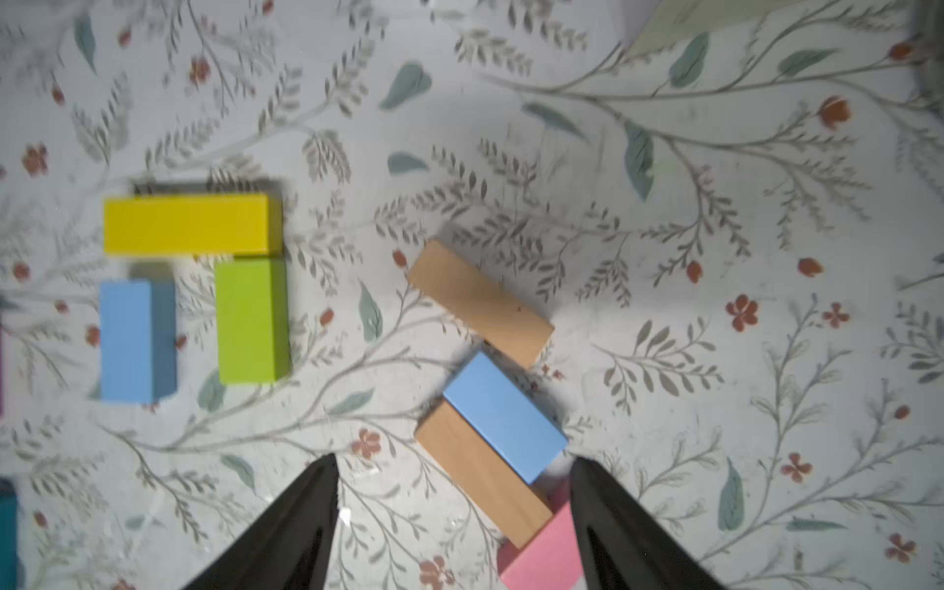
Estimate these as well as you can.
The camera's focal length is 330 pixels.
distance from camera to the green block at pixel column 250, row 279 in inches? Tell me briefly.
The depth is 6.7 inches.
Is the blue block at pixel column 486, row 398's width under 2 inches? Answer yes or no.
yes
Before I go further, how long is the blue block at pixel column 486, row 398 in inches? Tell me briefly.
2.4 inches, roughly.
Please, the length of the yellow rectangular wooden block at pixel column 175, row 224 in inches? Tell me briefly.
About 3.7 inches.
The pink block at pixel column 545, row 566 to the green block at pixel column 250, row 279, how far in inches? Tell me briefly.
Best guess: 8.0 inches.
